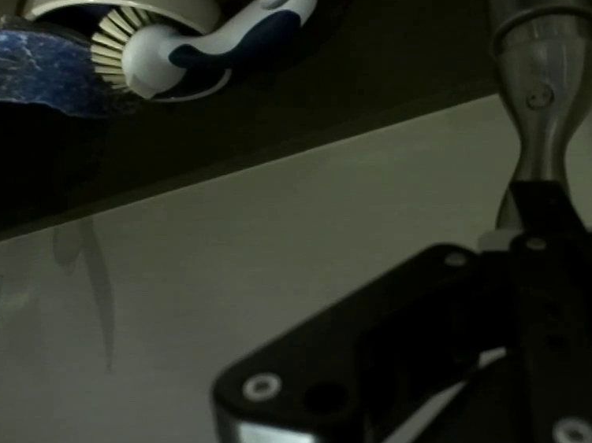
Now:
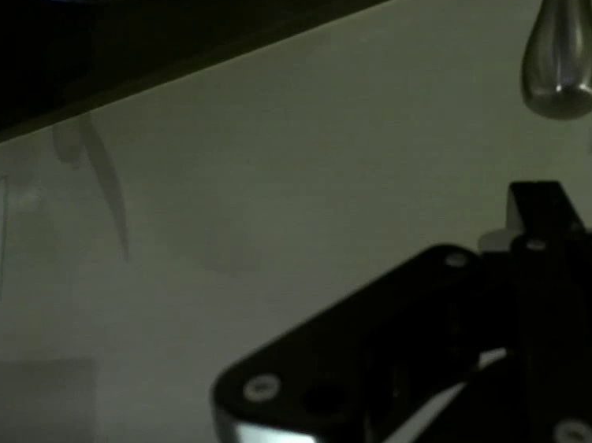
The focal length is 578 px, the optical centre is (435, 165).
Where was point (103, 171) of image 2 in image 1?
[98, 276]
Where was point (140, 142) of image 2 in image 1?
[137, 249]
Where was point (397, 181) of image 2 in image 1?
hidden
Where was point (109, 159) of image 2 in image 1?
[105, 264]
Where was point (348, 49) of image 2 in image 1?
[346, 169]
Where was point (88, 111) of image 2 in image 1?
[91, 214]
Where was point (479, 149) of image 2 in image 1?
hidden
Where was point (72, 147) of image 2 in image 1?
[71, 250]
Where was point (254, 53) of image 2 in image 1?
[256, 168]
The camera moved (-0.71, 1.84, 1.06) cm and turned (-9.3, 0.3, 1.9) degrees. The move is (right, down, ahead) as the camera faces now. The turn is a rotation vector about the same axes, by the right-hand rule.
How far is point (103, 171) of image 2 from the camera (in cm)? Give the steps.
Match in image 1: (98, 276)
Lens distortion: small
Corrected for the turn = (98, 276) rotated by (9.3, -0.3, -1.9) degrees = (103, 192)
Parallax in y = 192 - 171 = 21 px
Pixels from centre = 192 - 165 = 27 px
Depth = (focal length * move down - pixels from centre * move ahead) / parallax = (578 * 1.84 - 27 * 1.06) / 21 = (1063.52 - 28.62) / 21 = 1034.9 / 21 = 49.3 cm
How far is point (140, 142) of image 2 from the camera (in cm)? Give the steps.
Match in image 1: (137, 249)
Lens distortion: small
Corrected for the turn = (137, 249) rotated by (9.3, -0.3, -1.9) degrees = (138, 164)
Parallax in y = 164 - 142 = 22 px
Pixels from centre = 164 - 165 = -1 px
Depth = (focal length * move down - pixels from centre * move ahead) / parallax = (578 * 1.84 - (-1) * 1.06) / 22 = (1063.52 - (-1.06)) / 22 = 1064.58 / 22 = 48.4 cm
